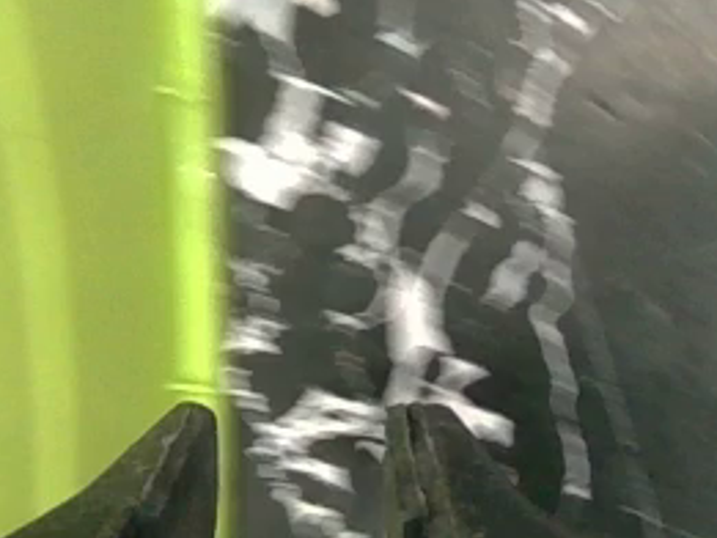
What's the camera depth reading for pixel (x=234, y=97) (inches)? Roughly is fine. Leave out the unit.
8
What's the camera depth reading for pixel (x=413, y=116) (inches)? Roughly is fine. Leave out the unit.
8
What's the camera depth reading for pixel (x=372, y=275) (inches)? Roughly is fine. Leave out the unit.
8
